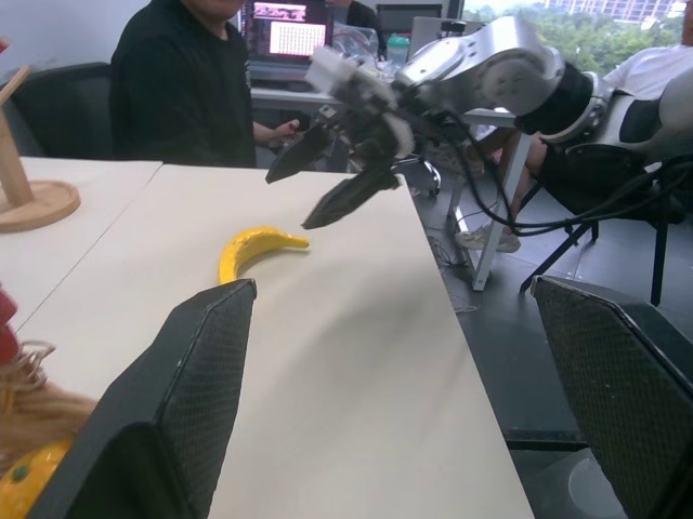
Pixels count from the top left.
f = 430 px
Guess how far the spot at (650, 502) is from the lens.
64 mm
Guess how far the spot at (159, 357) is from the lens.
65 mm
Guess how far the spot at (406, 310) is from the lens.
419 mm
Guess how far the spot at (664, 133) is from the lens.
325 mm
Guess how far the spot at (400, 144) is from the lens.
329 mm
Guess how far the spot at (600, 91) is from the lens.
354 mm
